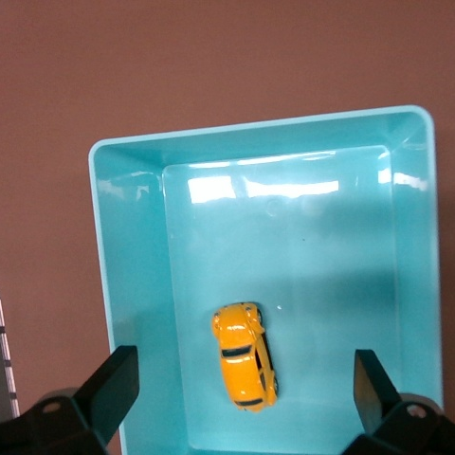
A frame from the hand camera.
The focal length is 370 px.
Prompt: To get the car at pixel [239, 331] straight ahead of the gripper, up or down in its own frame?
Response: down

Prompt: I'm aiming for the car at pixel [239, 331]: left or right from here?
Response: left

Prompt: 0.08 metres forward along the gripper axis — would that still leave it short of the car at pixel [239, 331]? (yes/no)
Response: yes

